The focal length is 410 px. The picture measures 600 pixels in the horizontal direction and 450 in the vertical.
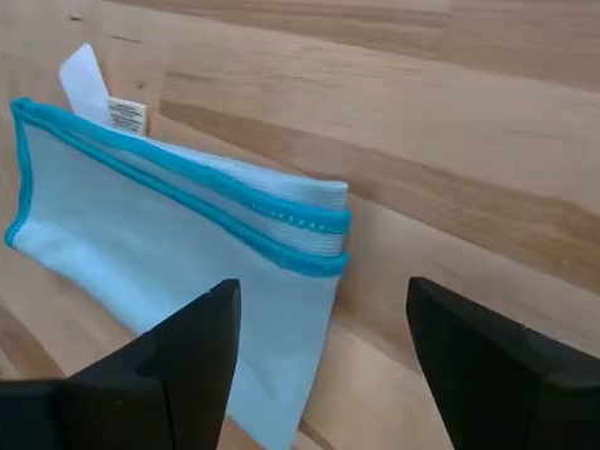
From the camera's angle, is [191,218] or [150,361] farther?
[191,218]

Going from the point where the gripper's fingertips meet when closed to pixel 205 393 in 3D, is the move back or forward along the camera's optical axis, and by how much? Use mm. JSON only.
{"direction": "back", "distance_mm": 33}

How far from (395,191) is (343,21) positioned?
5.9 centimetres

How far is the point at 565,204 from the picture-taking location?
103 millimetres

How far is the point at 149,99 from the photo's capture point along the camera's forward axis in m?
0.194

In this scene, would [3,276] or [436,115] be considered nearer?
[436,115]

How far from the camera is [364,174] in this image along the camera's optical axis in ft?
0.438

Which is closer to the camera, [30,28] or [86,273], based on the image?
[86,273]

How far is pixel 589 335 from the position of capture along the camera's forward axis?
102 mm

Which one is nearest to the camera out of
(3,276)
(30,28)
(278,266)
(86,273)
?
(278,266)

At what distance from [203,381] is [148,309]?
5.12 inches

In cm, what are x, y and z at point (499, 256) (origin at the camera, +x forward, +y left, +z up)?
(11.2, -5.4, -0.9)

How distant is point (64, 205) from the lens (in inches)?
8.74

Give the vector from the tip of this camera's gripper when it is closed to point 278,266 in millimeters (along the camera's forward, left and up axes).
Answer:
(39, 16, 4)

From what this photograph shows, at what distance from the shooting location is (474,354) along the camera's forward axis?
75 millimetres

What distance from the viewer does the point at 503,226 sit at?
0.112 meters

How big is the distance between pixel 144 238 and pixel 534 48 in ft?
0.549

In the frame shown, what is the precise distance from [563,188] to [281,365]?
10.9 centimetres

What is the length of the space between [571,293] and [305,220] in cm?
7.7

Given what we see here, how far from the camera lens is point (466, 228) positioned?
117 millimetres

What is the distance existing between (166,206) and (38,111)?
9.5 cm

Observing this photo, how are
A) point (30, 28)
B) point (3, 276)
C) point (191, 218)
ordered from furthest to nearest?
point (3, 276)
point (30, 28)
point (191, 218)

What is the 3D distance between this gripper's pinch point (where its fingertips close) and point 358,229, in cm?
3.4

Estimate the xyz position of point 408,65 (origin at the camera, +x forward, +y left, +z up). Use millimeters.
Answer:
(124, -32, 48)

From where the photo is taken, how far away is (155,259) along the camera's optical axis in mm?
189

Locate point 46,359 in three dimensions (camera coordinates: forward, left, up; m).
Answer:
(0.274, 0.176, -0.093)

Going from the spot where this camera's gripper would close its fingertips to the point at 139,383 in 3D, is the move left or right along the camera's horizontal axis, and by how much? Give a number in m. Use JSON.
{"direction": "left", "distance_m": 0.030}
